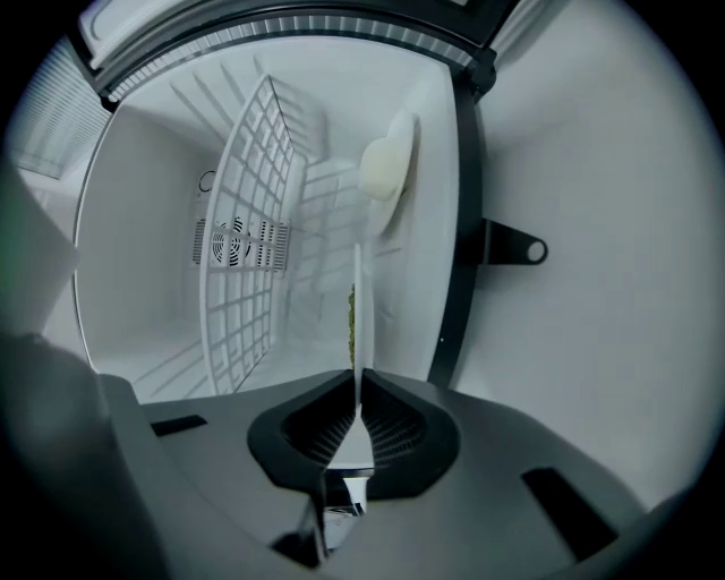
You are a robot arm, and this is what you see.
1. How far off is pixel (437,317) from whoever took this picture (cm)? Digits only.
9.9
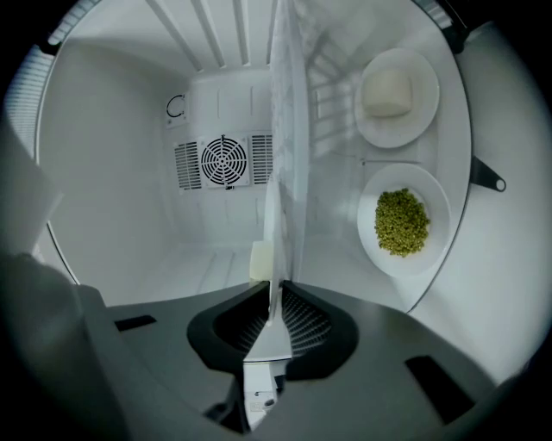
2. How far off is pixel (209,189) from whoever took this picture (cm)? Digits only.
22.6
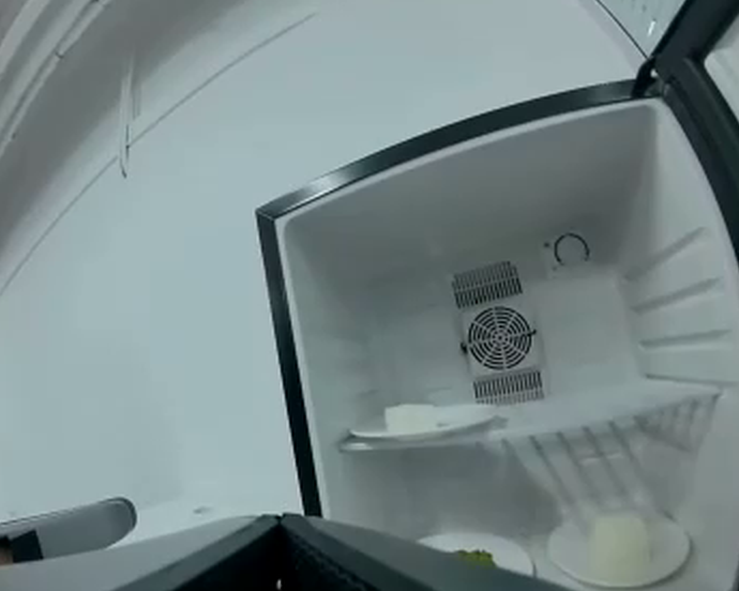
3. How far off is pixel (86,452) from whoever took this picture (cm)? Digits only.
90.5
